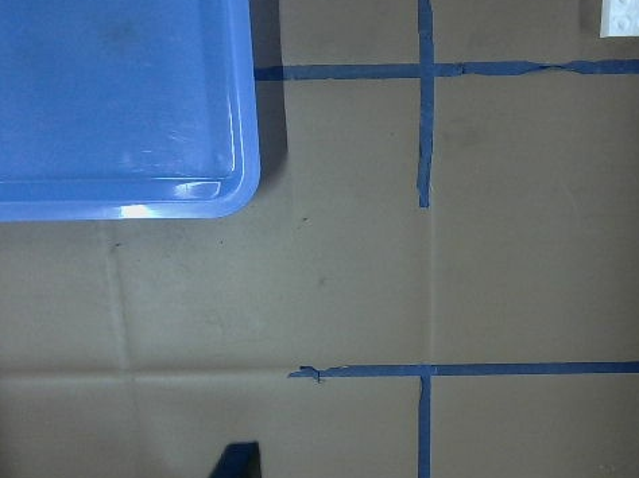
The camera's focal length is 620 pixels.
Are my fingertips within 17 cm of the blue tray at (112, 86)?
nope
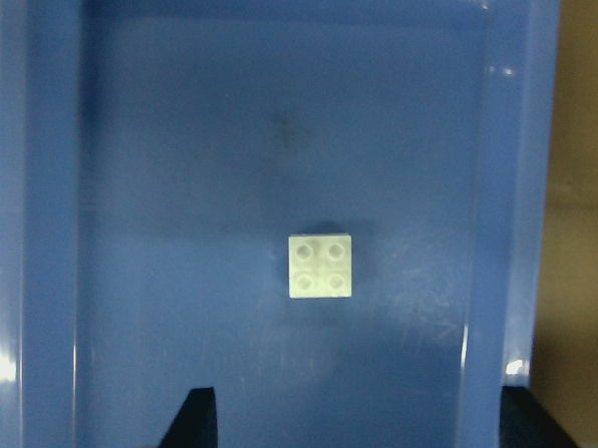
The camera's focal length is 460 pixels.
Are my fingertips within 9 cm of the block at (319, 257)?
nope
